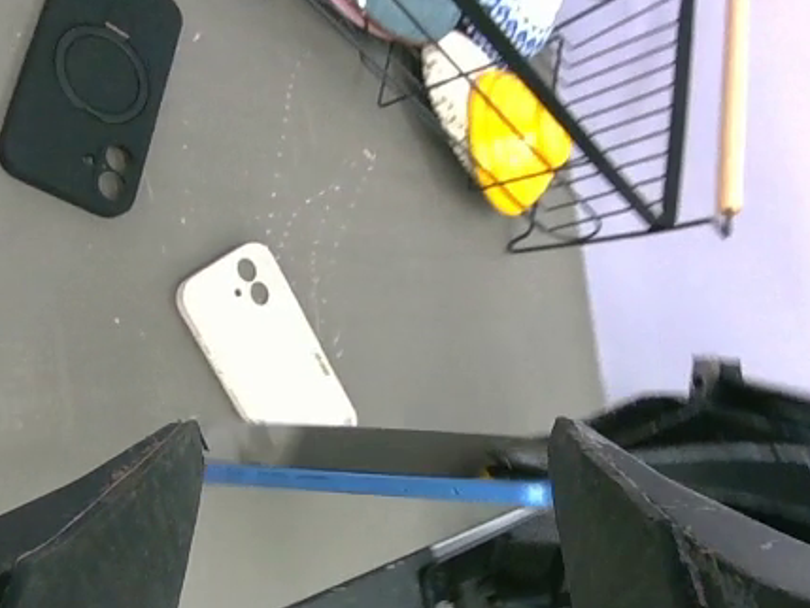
How far forward until the jaws are level with the phone case @ x=76, y=136? Tell me briefly.
=> 26.0 centimetres in the pointing direction.
Looking at the image, is the phone case @ x=76, y=136 situated on the gripper's left or right? Tell me briefly.
=> Pretty sure it's left.
